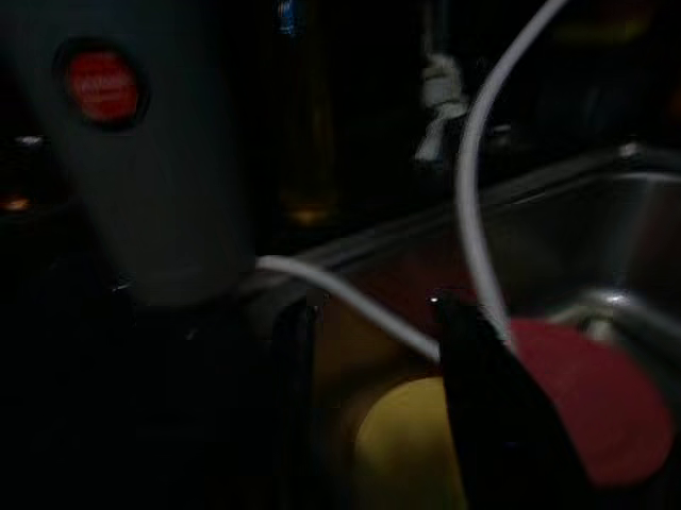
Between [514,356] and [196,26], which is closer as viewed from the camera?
[514,356]

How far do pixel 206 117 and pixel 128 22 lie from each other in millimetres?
63

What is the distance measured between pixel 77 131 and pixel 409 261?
29.0 cm

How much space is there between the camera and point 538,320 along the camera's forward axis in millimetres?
567

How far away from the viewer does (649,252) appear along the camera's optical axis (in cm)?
52.3

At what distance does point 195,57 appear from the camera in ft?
0.811

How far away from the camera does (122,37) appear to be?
0.222m

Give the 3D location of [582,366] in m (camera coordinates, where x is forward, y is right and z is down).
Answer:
(0.478, 0.266, 0.126)

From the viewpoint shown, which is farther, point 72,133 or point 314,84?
point 314,84

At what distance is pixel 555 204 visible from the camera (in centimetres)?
49.1

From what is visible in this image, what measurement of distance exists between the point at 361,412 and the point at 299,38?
0.366 m

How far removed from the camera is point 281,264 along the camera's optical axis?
1.216 feet

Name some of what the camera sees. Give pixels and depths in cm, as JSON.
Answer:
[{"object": "grey appliance", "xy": [160, 159], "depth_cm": 25.9}]

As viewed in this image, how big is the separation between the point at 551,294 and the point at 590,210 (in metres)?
0.119

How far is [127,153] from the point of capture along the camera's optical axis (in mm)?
252

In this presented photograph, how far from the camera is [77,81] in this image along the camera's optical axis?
0.230m

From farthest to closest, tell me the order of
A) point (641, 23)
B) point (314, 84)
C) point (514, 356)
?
point (641, 23) > point (314, 84) > point (514, 356)

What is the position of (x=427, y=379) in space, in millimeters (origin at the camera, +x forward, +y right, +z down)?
(500, 97, 147)
